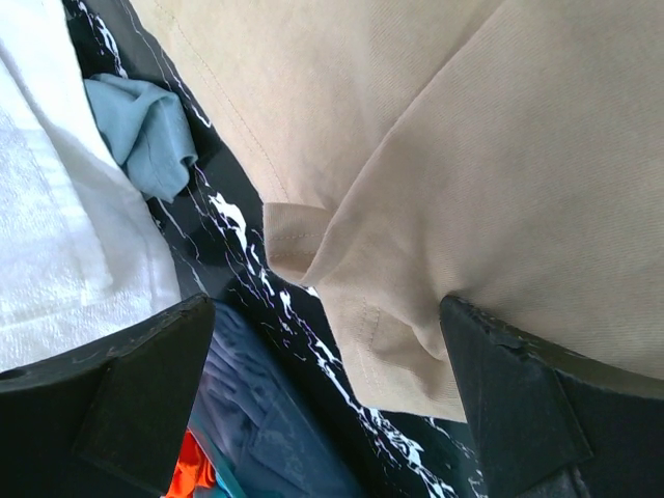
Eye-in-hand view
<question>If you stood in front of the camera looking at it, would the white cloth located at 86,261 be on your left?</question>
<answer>No</answer>
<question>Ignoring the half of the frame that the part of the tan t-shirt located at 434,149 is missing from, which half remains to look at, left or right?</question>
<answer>Right</answer>
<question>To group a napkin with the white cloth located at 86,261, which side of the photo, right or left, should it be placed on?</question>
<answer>Left</answer>
